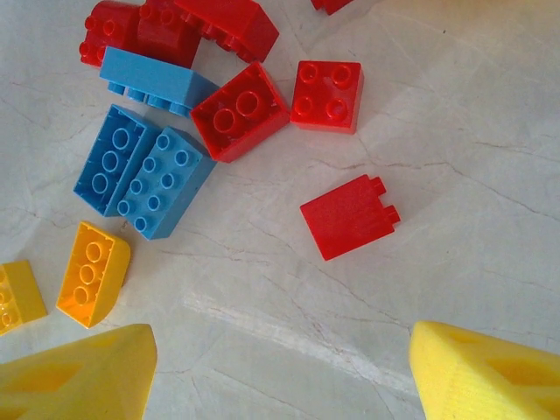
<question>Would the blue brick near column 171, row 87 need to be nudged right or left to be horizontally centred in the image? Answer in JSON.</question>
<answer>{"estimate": "right"}</answer>
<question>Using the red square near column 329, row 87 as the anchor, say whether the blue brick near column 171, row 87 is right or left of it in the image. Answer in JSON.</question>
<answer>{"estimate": "left"}</answer>
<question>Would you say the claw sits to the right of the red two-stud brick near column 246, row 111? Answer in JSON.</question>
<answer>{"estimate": true}</answer>
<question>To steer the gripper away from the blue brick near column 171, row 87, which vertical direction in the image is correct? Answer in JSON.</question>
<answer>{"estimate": "down"}</answer>
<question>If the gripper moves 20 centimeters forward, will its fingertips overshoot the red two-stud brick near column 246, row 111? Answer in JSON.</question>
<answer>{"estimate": true}</answer>
